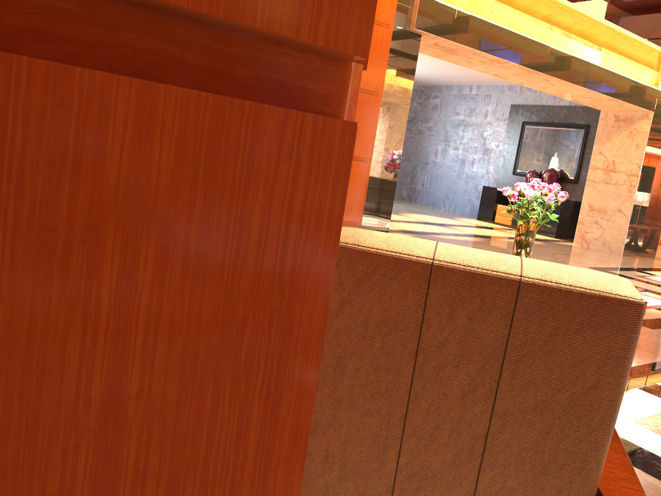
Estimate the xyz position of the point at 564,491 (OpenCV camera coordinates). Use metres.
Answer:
(0.41, 0.47, 1.00)

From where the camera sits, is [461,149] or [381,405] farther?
[461,149]

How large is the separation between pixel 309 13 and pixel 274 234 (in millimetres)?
164

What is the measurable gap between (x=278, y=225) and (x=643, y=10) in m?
7.90

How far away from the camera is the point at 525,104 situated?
46.3 feet

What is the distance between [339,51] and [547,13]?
9.15m

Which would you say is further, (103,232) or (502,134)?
(502,134)

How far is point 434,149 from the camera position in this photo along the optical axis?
16.6 metres

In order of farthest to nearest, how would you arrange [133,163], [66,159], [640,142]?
[640,142] > [133,163] > [66,159]

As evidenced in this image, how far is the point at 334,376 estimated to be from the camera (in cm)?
107

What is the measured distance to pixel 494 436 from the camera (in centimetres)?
101

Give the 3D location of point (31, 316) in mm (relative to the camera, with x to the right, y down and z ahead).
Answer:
(-182, 56, 347)

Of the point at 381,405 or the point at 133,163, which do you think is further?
the point at 381,405

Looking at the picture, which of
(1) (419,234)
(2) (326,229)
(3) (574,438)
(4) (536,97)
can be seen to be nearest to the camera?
(2) (326,229)

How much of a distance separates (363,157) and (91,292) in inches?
264

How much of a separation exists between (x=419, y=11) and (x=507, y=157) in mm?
8246

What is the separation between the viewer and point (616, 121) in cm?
1118

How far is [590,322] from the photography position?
3.04ft

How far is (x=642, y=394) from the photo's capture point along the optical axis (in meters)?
3.30

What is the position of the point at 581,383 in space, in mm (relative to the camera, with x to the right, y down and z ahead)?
(418, 263, 950)

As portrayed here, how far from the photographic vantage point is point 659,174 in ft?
36.6

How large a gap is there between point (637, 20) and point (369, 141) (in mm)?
3677

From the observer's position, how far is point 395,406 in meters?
1.05
